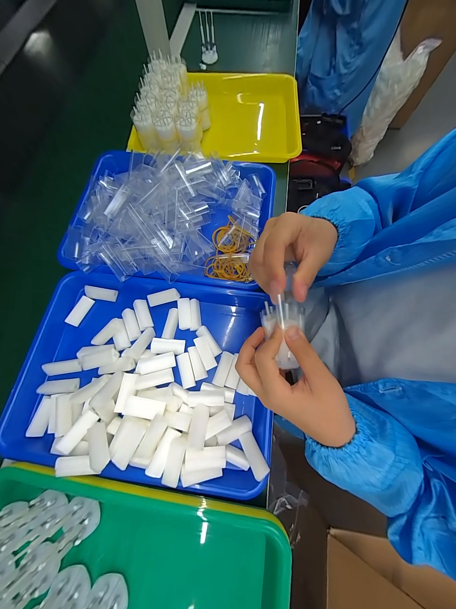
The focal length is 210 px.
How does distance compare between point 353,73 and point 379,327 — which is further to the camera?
point 353,73

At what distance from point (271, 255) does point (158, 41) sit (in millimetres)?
680

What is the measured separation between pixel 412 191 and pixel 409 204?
0.016 meters

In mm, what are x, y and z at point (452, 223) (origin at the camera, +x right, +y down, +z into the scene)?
(197, -71, 186)

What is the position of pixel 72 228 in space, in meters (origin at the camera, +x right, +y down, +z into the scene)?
(-0.251, -0.123, 0.343)

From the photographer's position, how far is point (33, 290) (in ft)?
4.552

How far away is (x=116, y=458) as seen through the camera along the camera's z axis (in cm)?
23.3

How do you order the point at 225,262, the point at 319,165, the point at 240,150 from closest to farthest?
the point at 225,262 < the point at 240,150 < the point at 319,165

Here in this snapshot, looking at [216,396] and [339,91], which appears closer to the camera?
[216,396]

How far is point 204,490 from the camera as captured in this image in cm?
24.0

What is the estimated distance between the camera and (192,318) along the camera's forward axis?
31.7 centimetres

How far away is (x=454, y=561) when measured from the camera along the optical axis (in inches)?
8.27

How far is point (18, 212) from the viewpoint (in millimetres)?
1168

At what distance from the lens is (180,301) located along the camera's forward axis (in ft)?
1.044

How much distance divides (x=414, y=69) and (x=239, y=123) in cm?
102.4

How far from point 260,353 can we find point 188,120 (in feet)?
1.399

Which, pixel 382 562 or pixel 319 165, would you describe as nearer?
pixel 382 562

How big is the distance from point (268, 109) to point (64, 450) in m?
0.741

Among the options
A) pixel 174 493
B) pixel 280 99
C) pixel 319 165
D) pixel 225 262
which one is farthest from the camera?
pixel 319 165

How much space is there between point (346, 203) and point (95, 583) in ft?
1.623

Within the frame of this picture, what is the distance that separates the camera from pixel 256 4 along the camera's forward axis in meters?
0.594

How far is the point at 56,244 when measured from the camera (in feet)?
4.403

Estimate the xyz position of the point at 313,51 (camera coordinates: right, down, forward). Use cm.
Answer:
(32.8, -96.9, 81.4)
